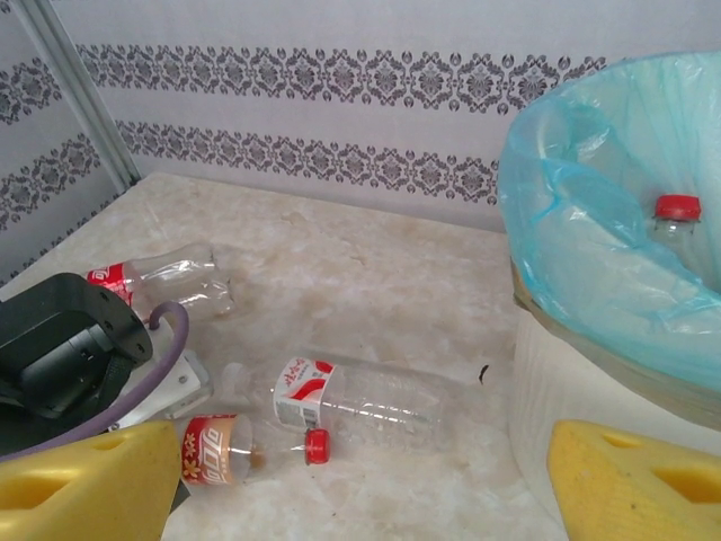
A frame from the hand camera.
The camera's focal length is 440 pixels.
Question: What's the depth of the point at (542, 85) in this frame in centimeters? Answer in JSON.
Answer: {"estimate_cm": 49.7}

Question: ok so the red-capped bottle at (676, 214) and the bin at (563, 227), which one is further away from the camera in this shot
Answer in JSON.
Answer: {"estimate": "red-capped bottle"}

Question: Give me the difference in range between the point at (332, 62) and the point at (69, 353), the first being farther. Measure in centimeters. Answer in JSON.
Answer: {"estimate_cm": 34.5}

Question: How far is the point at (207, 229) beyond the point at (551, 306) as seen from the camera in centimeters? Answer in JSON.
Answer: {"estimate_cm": 50.5}

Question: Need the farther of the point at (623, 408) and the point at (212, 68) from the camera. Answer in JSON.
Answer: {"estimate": "point at (212, 68)"}

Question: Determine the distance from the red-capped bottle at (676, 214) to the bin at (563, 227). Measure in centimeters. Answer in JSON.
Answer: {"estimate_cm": 21.6}

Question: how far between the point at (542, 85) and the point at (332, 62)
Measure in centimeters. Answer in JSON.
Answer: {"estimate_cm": 26.3}

